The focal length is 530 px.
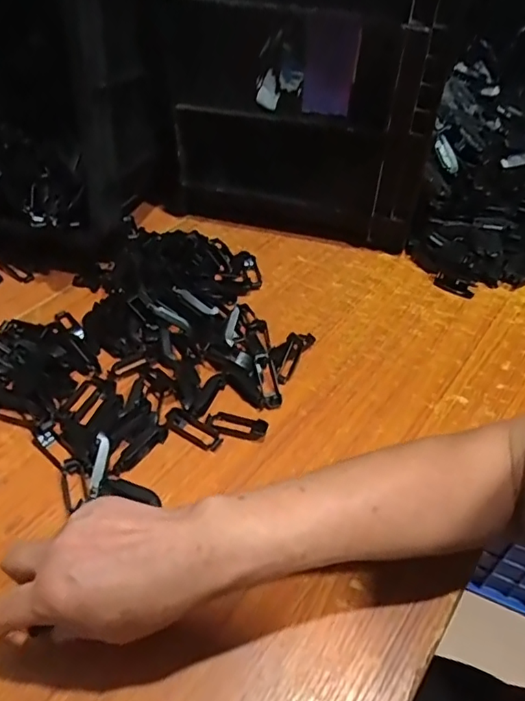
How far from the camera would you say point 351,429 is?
0.481 metres

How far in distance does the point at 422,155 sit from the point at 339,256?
0.492 ft

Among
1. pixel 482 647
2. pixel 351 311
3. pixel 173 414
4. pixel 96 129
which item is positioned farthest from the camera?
pixel 482 647

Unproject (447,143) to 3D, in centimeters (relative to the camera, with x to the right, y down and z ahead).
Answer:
(22.4, -25.1, 63.9)

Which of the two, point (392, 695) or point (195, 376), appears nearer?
point (392, 695)

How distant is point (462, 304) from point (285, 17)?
355mm

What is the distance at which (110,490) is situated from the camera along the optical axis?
415 millimetres

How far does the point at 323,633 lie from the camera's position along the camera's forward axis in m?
0.359

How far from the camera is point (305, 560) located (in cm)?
31.0

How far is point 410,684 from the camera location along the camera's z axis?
0.338 meters

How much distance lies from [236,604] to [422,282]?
1.390 ft

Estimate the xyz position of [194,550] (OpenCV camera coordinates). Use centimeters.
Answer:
(-3.8, 11.2, 29.4)

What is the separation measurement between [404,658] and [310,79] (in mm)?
542

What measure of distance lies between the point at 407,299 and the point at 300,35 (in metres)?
0.302

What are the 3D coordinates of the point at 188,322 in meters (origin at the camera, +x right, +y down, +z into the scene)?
(-0.075, -0.029, 0.539)

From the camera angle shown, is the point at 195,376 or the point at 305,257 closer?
the point at 195,376

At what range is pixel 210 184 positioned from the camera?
686 mm

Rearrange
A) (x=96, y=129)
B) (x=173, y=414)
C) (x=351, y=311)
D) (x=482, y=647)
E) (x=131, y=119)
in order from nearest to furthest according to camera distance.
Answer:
1. (x=173, y=414)
2. (x=96, y=129)
3. (x=351, y=311)
4. (x=131, y=119)
5. (x=482, y=647)

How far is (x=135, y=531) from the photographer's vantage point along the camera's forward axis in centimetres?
30.5

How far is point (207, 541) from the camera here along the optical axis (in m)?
0.297

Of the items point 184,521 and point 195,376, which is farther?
point 195,376

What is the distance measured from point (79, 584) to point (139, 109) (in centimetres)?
55.6

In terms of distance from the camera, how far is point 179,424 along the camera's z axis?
18.80 inches
